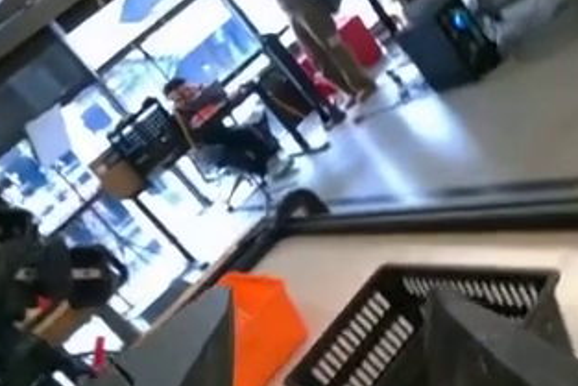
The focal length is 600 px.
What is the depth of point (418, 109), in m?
3.46
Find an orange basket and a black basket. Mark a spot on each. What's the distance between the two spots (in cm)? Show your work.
Orange basket: at (266, 318), depth: about 53.0 cm
Black basket: at (148, 139), depth: about 326.4 cm
Gap in the image plane: about 90.0 cm
Depth gap = 326.4 - 53.0 = 273.4 cm
Total distance = sqrt(gap in the image plane^2 + depth gap^2) = sqrt(90.0^2 + 273.4^2) = 287.8 cm
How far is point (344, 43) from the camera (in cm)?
350.3
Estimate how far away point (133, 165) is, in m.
3.24
